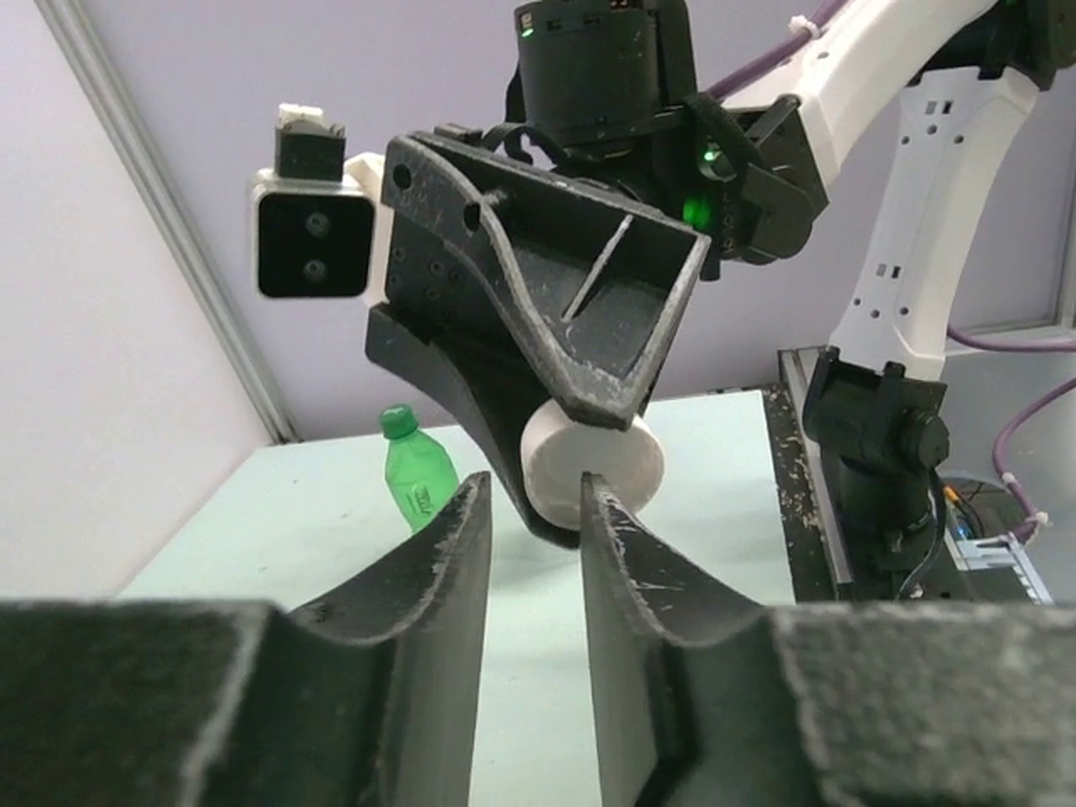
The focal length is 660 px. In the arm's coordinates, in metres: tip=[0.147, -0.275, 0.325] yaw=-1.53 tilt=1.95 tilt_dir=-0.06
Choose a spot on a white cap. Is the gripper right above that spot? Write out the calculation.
White cap: at (562, 449)
Where the gripper would land: (535, 486)
Error right in the image ~ 0.008 m
Error up in the image ~ 0.002 m
Image right, in the arm's axes = (cos(yaw), sin(yaw)) = (cos(-1.53), sin(-1.53)) = (0.041, -0.999)
Image up, in the arm's axes = (-sin(yaw), cos(yaw)) = (0.999, 0.041)
Move = error right * image right + error up * image up = 0.008 * (0.041, -0.999) + 0.002 * (0.999, 0.041) = (0.002, -0.008) m
Goal = tip + move = (0.147, -0.275) + (0.002, -0.008) = (0.149, -0.283) m
Distance to move = sqrt(0.002**2 + (-0.008)**2) = 0.008 m
Lined up (within 0.02 m)? 0.008 < 0.02, so yes
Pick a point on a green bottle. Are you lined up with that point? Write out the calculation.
Green bottle: at (421, 474)
Where the gripper would land: (535, 486)
Error right in the image ~ -0.166 m
Error up in the image ~ 0.360 m
Image right, in the arm's axes = (cos(yaw), sin(yaw)) = (cos(-1.53), sin(-1.53)) = (0.041, -0.999)
Image up, in the arm's axes = (-sin(yaw), cos(yaw)) = (0.999, 0.041)
Move = error right * image right + error up * image up = -0.166 * (0.041, -0.999) + 0.360 * (0.999, 0.041) = (0.353, 0.181) m
Goal = tip + move = (0.147, -0.275) + (0.353, 0.181) = (0.500, -0.094) m
Distance to move = sqrt(0.353**2 + 0.181**2) = 0.397 m
Lined up (within 0.02 m)? 0.397 >= 0.02, so no
